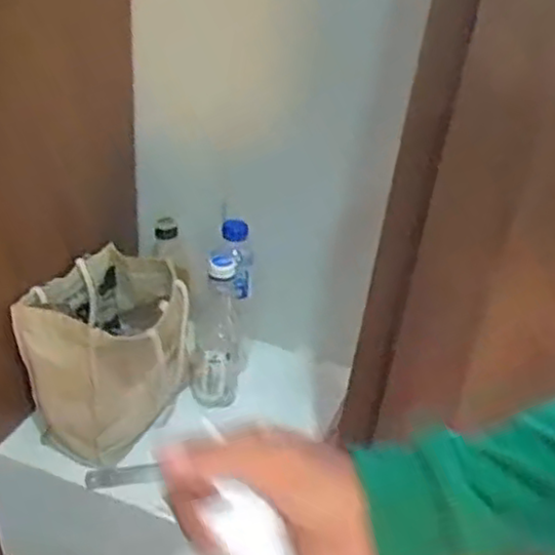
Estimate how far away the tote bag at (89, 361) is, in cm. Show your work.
Edges: (110, 243), (110, 466)
Real size ≈ 25.5 cm
Size in the image = 466 − 243 = 223 px
Focal length ≈ 740 px
Distance = focal length × real size / size in the image = 740 × 25.5 / 223 = 84.6 cm
